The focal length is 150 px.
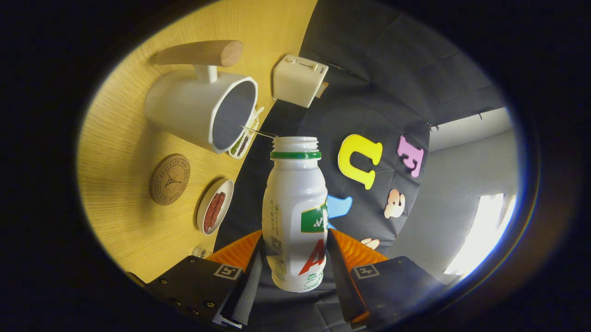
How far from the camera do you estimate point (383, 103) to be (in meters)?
0.827

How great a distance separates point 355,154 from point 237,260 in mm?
810

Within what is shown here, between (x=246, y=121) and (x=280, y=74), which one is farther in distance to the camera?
(x=280, y=74)

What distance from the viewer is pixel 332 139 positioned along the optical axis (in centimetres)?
76.2

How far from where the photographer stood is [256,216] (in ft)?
2.310

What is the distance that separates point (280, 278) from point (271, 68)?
542 millimetres

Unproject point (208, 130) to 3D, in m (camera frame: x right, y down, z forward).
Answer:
(-0.065, -0.034, 0.091)

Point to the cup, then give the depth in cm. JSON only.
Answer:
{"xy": [198, 110], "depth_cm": 8.2}

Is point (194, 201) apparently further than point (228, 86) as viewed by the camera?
Yes

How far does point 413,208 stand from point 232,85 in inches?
52.06

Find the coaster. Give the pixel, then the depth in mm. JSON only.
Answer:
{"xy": [170, 178], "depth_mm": 157}

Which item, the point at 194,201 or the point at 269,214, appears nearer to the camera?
the point at 269,214

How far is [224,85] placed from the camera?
80mm

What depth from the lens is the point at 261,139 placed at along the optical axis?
27.58 inches

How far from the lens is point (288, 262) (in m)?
0.095

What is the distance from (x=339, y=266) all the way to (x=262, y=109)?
1.795 ft

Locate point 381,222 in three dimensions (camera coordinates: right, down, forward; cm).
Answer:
(53.3, 37.1, 82.6)

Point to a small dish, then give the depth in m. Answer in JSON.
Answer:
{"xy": [214, 206], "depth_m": 0.322}

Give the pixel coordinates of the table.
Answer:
[120,151]

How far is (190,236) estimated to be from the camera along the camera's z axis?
0.261 meters

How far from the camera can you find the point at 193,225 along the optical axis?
27.1 cm

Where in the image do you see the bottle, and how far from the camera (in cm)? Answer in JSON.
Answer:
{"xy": [296, 216], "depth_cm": 9.3}
